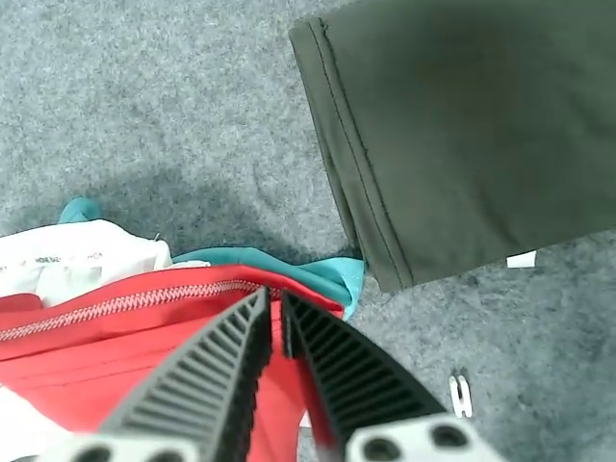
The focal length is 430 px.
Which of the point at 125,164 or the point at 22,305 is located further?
the point at 125,164

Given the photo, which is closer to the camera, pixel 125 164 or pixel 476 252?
pixel 476 252

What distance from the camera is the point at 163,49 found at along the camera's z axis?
27.5cm

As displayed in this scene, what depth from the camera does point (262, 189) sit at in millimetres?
271

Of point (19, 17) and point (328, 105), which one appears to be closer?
point (328, 105)

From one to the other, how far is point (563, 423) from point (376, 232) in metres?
0.152

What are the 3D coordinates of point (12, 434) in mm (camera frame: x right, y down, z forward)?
(-161, 111, 236)

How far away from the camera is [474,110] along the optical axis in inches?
9.58

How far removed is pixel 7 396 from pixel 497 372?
278mm

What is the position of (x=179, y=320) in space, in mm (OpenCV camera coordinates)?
(-61, 43, 209)

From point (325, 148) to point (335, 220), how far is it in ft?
0.144

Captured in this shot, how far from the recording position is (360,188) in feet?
0.851

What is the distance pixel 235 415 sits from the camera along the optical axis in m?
0.087

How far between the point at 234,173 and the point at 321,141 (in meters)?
0.059

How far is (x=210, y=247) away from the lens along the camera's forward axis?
0.922 feet

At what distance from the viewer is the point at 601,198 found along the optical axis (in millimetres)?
235

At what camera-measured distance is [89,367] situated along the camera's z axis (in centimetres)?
20.2
